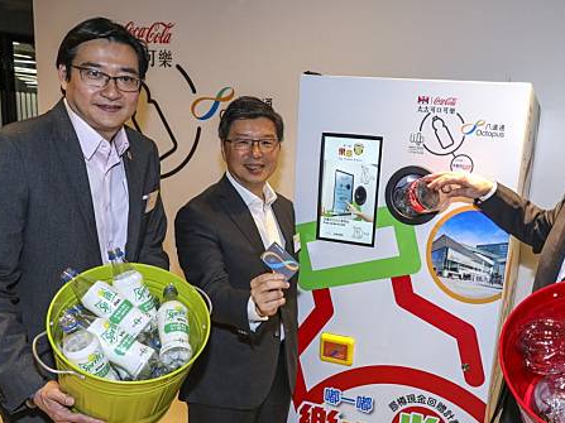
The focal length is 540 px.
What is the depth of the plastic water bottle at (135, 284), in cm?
134.8
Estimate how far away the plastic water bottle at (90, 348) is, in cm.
122.3
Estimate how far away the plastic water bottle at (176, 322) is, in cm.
129.7
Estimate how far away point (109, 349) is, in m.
1.254
